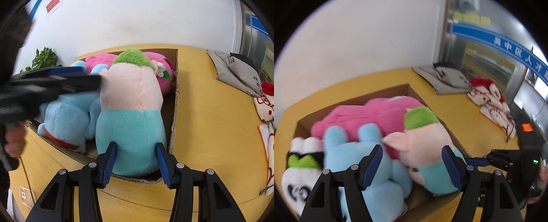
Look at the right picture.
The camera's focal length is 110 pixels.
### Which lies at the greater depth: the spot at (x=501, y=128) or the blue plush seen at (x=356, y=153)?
the spot at (x=501, y=128)

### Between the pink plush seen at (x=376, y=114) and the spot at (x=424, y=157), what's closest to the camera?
the spot at (x=424, y=157)

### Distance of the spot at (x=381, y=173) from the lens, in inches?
5.5 in

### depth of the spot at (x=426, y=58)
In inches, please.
29.0 in

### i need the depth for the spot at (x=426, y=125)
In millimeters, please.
155 mm

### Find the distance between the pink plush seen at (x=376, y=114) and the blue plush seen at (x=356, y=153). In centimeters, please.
10.5 cm

